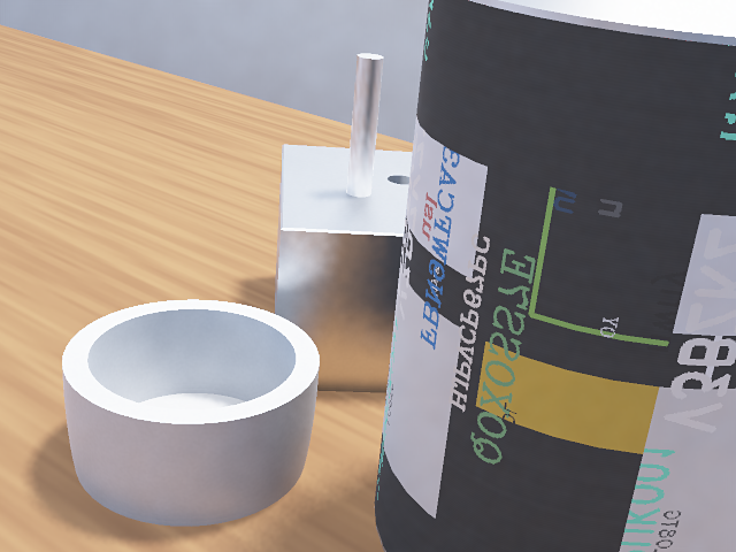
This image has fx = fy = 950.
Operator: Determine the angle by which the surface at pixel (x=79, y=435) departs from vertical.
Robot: 2°.
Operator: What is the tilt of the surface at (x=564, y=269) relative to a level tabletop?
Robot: 90°.
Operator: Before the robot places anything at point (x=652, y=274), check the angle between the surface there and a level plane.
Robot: 90°.
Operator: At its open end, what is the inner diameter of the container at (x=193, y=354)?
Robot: 4.2 cm.
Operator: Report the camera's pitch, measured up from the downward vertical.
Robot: 66°.
